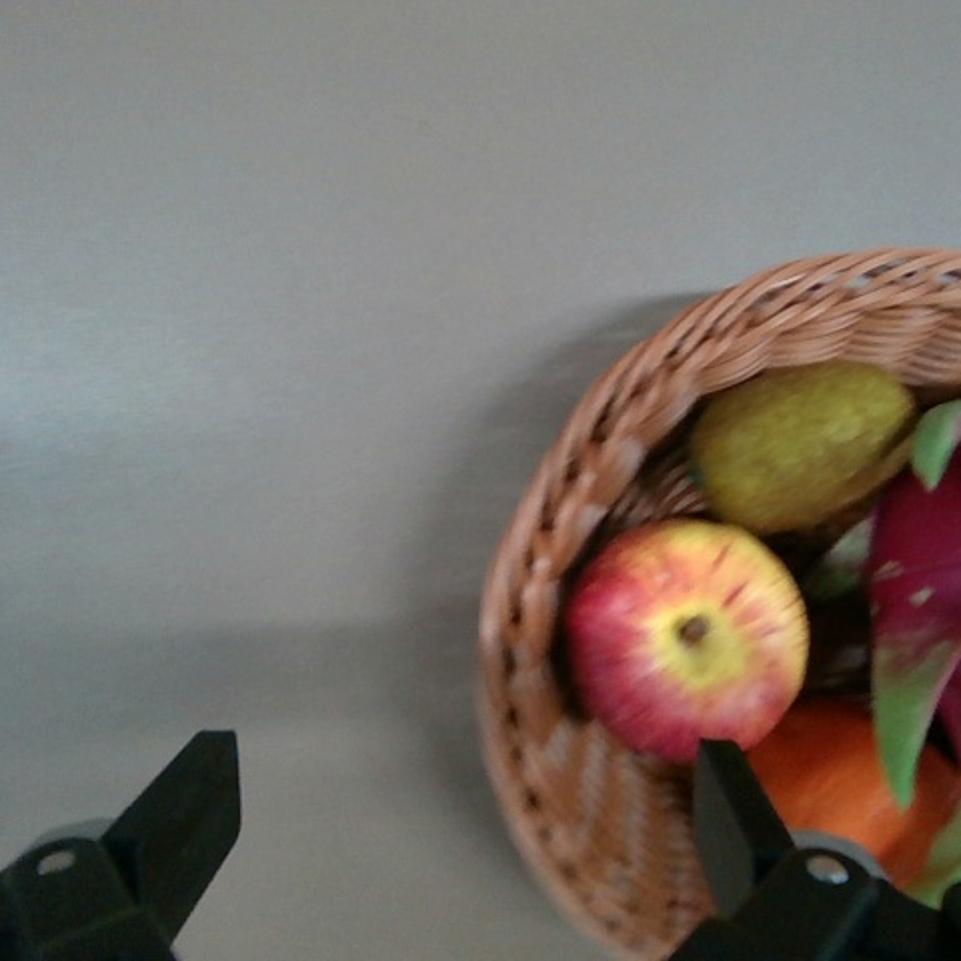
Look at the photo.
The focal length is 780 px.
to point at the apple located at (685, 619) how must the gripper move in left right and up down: 5.8 cm right / 2.1 cm up
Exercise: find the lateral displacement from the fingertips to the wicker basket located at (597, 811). 3.6 cm right
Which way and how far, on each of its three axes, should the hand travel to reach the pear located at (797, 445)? 9.1 cm right / 6.9 cm up / 6.4 cm forward
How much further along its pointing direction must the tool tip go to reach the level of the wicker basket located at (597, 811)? Around 8.1 cm
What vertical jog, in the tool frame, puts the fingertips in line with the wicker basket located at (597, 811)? 4.9 cm down
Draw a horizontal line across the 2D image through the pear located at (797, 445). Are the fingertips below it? Yes
